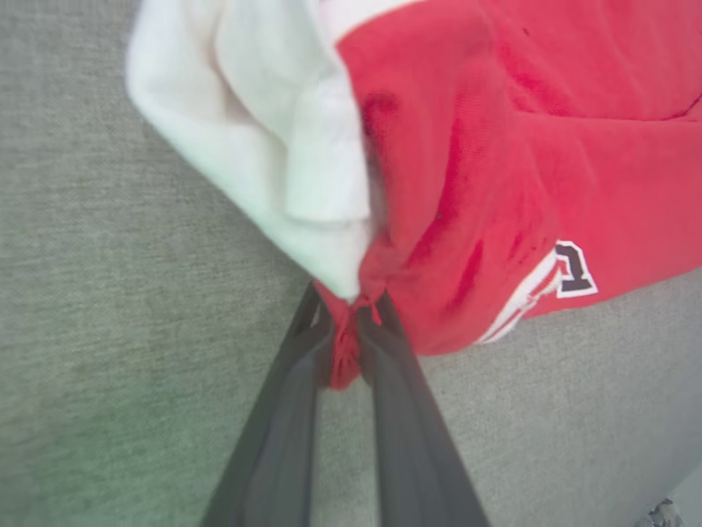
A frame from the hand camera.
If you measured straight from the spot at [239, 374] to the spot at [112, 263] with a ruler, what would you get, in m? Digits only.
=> 0.046
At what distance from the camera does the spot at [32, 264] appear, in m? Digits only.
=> 0.091
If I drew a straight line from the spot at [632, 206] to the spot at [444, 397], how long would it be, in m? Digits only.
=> 0.137
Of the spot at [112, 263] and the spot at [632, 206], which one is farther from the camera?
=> spot at [632, 206]
